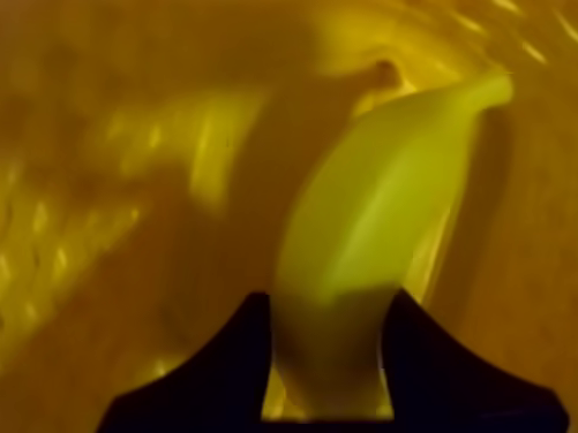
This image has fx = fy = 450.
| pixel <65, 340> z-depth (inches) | 5 |
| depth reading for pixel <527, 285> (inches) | 6 |
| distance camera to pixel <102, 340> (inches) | 6 |
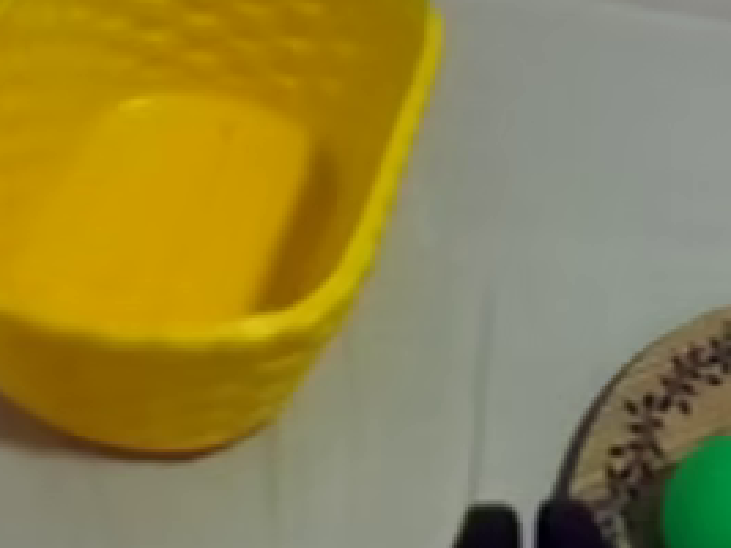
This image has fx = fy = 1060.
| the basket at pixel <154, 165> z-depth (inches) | 20 |
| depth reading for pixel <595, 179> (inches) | 23 |
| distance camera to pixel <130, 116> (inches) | 21 |
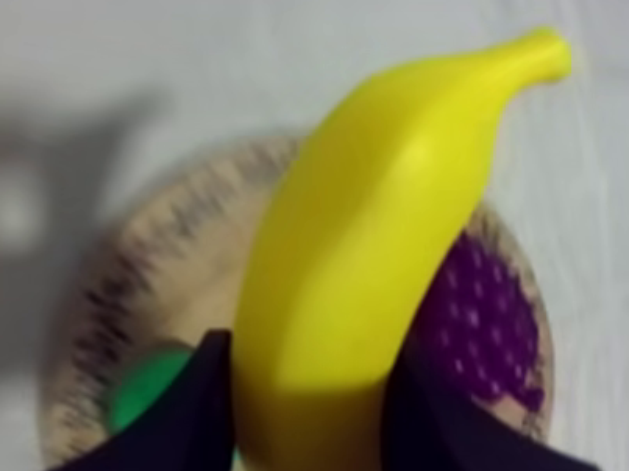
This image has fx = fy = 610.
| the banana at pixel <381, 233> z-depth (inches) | 4 |
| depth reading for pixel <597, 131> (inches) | 18 |
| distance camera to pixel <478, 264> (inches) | 13 |
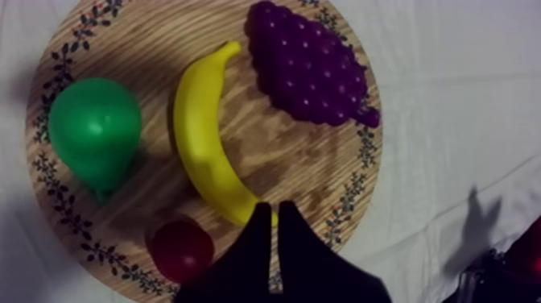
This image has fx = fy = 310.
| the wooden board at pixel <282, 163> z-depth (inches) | 11 |
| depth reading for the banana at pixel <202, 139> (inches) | 9 |
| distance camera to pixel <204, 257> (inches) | 9 |
